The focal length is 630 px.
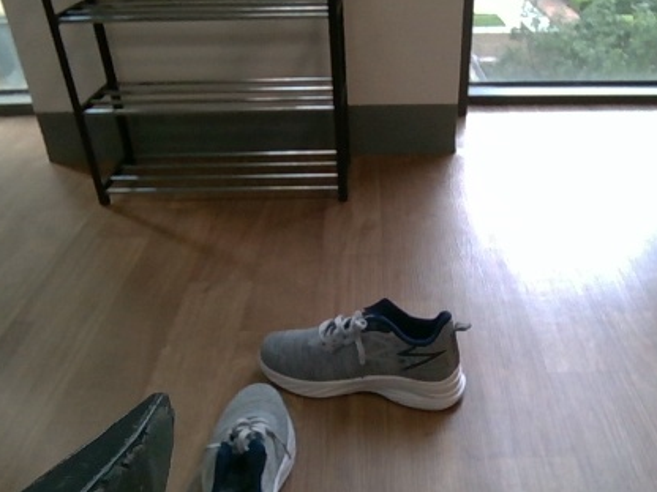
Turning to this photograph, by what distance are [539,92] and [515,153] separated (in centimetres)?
39.9

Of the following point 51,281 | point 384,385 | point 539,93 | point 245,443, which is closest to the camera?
point 245,443

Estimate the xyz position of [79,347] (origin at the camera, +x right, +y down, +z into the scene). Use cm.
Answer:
(-35.0, 14.5, 91.3)

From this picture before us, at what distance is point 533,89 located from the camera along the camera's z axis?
1.739m

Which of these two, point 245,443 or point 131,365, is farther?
point 131,365

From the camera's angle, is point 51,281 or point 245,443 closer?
point 245,443

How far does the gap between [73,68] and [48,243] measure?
1.296 ft

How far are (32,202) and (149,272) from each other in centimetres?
42.3

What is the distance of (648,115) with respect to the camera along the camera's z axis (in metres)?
1.614

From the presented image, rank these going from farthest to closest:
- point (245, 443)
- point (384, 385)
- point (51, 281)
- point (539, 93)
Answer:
point (539, 93)
point (51, 281)
point (384, 385)
point (245, 443)

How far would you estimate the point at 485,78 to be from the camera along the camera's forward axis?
177.2cm

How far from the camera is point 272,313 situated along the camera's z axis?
3.130 ft

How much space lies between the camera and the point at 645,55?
5.653ft

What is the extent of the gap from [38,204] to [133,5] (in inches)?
17.30

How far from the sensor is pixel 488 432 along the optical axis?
0.726m

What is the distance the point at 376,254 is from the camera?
42.67 inches

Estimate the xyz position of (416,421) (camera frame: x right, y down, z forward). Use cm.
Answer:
(10.7, 21.4, 75.0)

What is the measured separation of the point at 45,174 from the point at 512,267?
1.050 m

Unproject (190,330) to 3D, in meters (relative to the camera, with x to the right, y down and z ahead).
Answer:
(-0.199, 0.123, 0.928)

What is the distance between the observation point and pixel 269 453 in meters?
0.609

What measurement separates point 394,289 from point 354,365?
0.254m

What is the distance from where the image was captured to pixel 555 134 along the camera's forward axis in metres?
1.524

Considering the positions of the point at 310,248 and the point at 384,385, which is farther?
the point at 310,248
